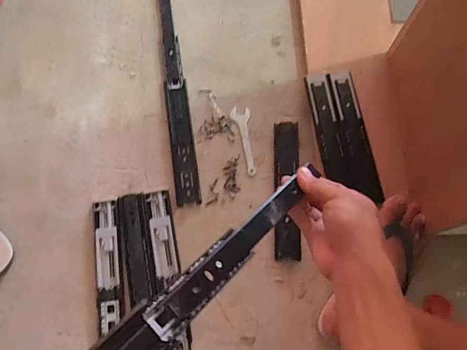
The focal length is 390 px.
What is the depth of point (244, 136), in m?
0.722
